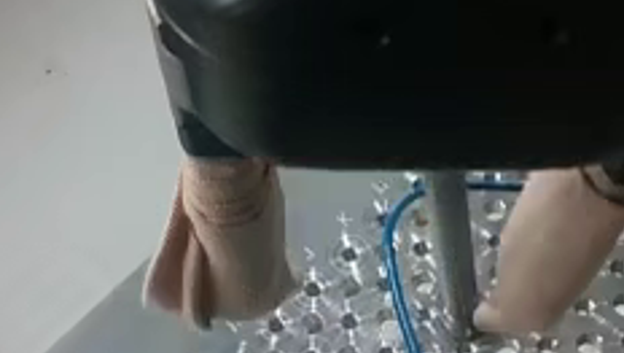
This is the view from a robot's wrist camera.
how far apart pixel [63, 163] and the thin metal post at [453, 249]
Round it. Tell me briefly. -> 113 centimetres
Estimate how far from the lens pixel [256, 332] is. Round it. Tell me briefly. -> About 31 centimetres from the camera.
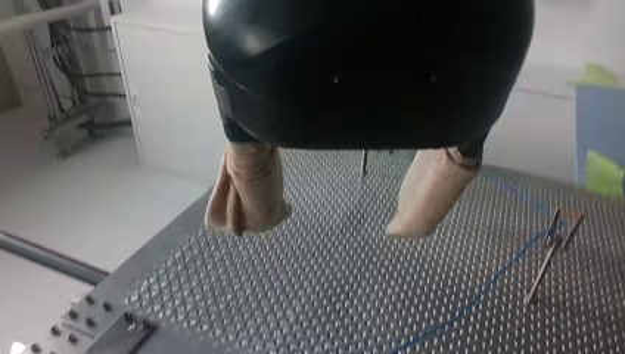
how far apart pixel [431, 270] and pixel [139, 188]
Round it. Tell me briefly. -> 163 centimetres
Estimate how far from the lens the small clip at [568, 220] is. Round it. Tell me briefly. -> About 64 centimetres from the camera.
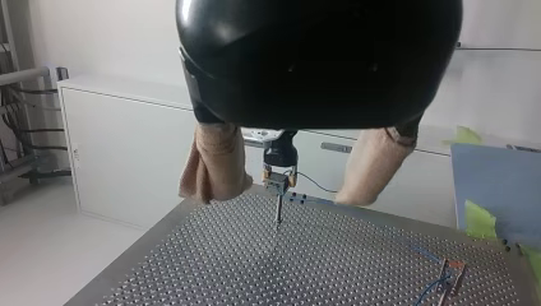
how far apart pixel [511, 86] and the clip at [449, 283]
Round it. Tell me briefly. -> 108 centimetres
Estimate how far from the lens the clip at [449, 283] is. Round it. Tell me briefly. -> About 65 centimetres from the camera.
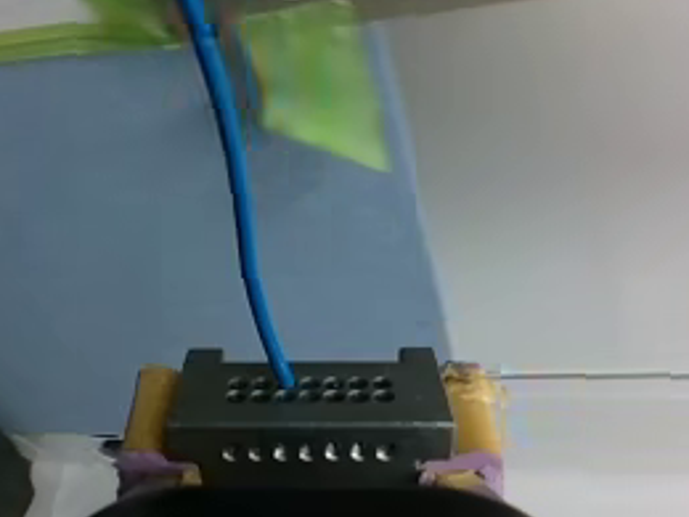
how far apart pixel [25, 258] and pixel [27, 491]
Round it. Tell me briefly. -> 49 centimetres
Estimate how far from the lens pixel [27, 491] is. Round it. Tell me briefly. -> About 105 centimetres from the camera.
